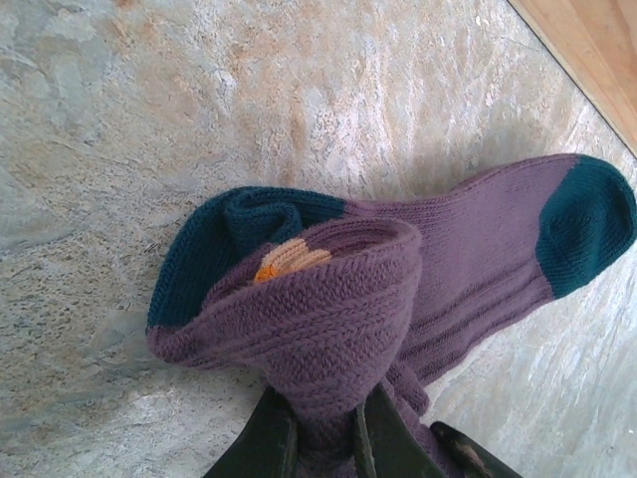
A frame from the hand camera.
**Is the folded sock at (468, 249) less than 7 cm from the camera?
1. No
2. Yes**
1. No

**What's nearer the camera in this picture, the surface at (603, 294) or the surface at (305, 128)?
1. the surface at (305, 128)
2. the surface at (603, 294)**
1. the surface at (305, 128)

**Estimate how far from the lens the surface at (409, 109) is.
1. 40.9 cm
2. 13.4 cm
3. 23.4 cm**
2. 13.4 cm

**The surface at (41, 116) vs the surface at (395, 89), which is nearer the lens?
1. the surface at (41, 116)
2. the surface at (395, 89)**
1. the surface at (41, 116)

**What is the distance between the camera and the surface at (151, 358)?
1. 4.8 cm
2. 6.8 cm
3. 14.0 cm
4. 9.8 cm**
4. 9.8 cm

